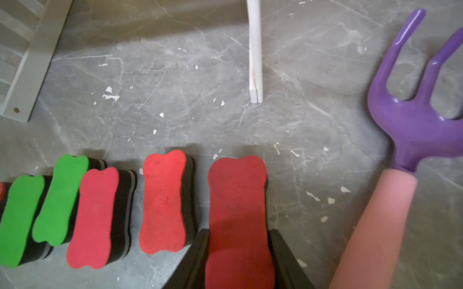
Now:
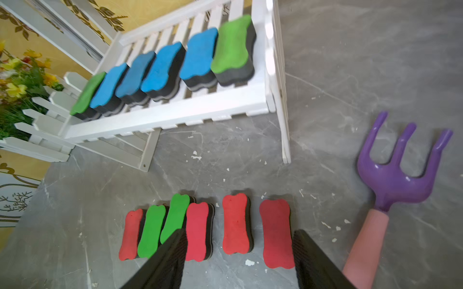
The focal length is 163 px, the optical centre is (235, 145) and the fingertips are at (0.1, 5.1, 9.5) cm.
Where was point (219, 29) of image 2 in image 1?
out of view
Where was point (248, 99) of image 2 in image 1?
out of view
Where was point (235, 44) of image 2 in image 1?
out of view
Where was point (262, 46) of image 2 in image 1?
out of view
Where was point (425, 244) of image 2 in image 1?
[457, 219]
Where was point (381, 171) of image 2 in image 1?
[402, 111]
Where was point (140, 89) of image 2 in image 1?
out of view
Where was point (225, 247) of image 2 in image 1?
[143, 243]
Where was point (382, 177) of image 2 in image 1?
[405, 119]
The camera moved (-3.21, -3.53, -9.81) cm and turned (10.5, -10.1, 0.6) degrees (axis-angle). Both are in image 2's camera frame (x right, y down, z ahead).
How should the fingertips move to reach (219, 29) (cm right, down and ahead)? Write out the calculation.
Same point in image 1: out of view, so can't triangulate
Depth ~ 18.2 cm
Right of the camera ~ -1.8 cm
Down from the camera ~ -12.1 cm
From the fingertips = (right, down, depth) - fingertips = (-1.8, -12.1, 18.2) - (0.1, 5.1, 9.5) = (-1.9, -17.2, 8.7) cm
Between the fingers? no
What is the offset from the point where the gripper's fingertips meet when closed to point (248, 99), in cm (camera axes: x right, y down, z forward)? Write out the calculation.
Same point in image 1: out of view, so can't triangulate
Depth ~ 14.0 cm
Right of the camera ~ 1.1 cm
Down from the camera ~ -3.7 cm
From the fingertips = (right, down, depth) - fingertips = (1.1, -3.7, 14.0) - (0.1, 5.1, 9.5) = (1.0, -8.8, 4.5) cm
Between the fingers? no
